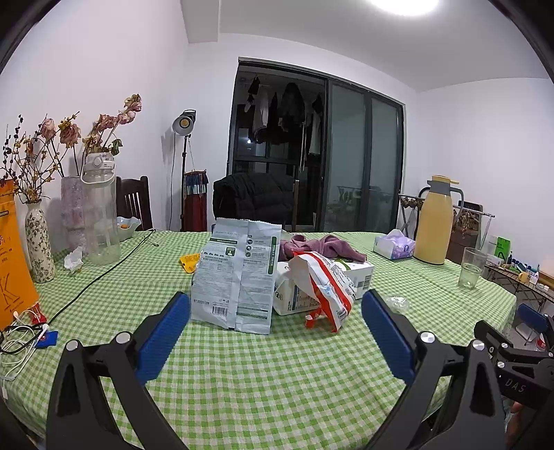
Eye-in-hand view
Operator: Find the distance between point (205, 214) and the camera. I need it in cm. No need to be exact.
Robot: 185 centimeters.
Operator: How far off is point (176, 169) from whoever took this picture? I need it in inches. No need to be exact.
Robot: 68 inches.
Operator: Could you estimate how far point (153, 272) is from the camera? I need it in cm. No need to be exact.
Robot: 44 centimeters.
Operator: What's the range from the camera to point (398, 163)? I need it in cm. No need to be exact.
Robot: 252 centimeters.
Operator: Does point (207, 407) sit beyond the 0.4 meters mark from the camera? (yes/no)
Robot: No.
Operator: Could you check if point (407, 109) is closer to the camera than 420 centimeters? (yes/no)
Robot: Yes.
